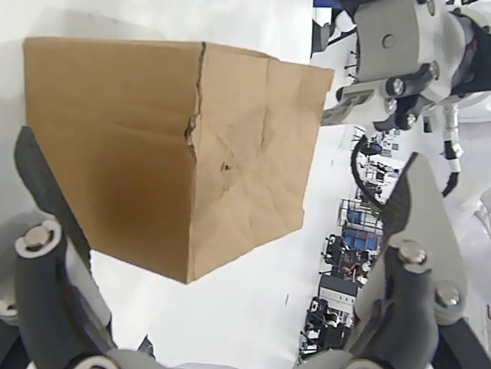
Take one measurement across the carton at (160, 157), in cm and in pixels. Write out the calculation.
Real span ≈ 8.1 cm
Edge pixels: (141, 267), (182, 41)
Span in the image = √((182 - 141)² + (267 - 41)²) = 230 px
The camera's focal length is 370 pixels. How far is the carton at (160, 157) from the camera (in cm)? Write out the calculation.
Depth = focal length × real span / span in the image = 370 × 8.1 / 230 = 13.0 cm
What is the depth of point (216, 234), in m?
0.136
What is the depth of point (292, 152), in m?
0.169
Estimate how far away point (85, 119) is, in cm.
13.1
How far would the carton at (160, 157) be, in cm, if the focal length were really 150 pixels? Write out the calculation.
Depth = focal length × real span / span in the image = 150 × 8.1 / 230 = 5.3 cm
